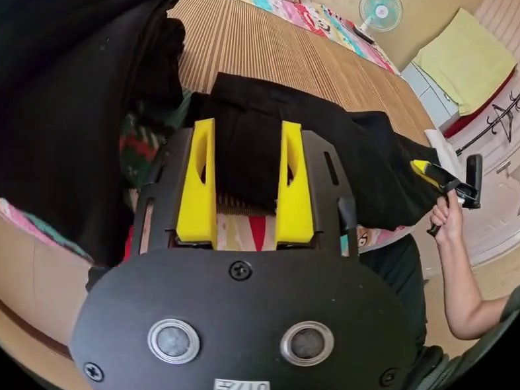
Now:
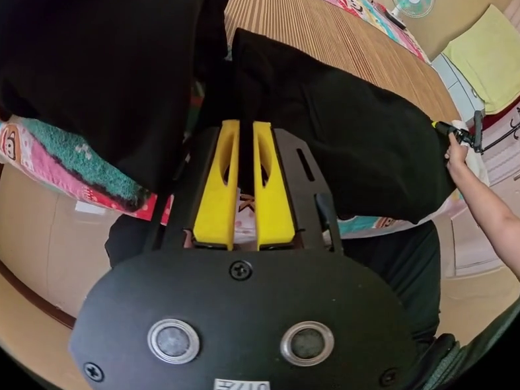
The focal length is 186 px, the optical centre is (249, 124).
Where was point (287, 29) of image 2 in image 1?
[250, 56]
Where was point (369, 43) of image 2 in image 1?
[335, 64]
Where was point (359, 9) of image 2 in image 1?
[327, 29]
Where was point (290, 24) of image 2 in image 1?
[254, 50]
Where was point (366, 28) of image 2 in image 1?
[333, 47]
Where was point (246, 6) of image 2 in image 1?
[209, 36]
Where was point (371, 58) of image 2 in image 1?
[337, 79]
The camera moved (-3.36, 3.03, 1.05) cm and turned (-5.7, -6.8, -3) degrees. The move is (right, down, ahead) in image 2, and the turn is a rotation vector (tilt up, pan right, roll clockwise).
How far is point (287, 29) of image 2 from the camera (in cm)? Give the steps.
In image 1: (250, 56)
Lens distortion: too large to triangulate
Estimated depth ≈ 46.6 cm
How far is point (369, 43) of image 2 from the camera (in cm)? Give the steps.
In image 1: (335, 64)
Lens distortion: too large to triangulate
Estimated depth ≈ 64.3 cm
